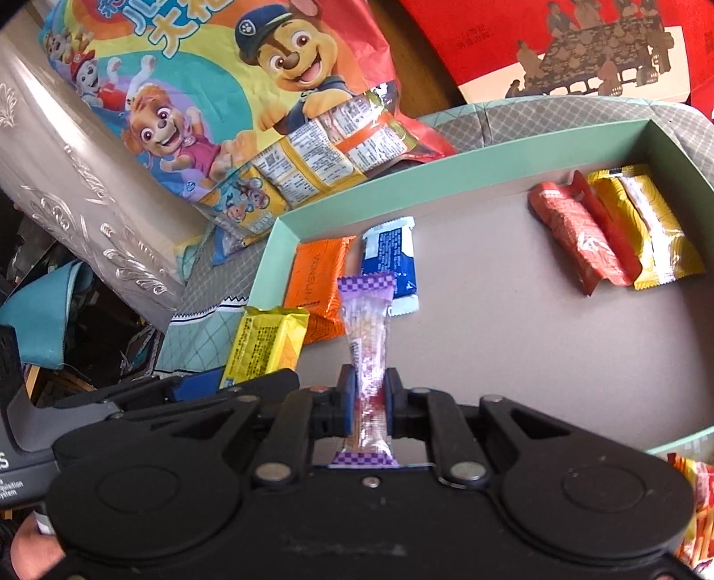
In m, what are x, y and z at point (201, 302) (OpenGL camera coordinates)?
(-0.244, -0.012, -0.440)

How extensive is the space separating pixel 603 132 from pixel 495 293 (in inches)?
6.67

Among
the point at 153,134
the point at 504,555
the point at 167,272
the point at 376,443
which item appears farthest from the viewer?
the point at 167,272

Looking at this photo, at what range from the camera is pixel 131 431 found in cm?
9.7

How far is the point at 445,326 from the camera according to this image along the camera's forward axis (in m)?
0.234

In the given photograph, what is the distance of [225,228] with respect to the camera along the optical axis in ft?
1.394

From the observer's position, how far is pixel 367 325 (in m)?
0.146

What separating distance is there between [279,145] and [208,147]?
0.100 m

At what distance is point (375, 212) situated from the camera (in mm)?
307

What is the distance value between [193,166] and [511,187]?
0.366m

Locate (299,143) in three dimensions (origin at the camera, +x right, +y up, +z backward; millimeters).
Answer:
(-76, 162, -326)

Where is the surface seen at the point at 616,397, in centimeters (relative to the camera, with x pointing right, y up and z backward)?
(14.7, -6.2, -15.1)

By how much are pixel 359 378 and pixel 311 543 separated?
0.095 meters

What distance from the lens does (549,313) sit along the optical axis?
0.200m

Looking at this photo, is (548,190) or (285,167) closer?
(548,190)

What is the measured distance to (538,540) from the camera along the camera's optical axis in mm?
35

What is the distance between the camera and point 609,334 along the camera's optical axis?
0.171 meters

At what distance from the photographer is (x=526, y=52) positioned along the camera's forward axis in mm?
269

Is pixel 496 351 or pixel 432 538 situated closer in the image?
pixel 432 538

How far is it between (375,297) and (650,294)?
189 mm

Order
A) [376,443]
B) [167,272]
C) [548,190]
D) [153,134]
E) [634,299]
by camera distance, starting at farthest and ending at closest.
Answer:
[167,272] > [153,134] > [548,190] > [634,299] > [376,443]

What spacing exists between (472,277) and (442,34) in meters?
0.267

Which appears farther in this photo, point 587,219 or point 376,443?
point 587,219
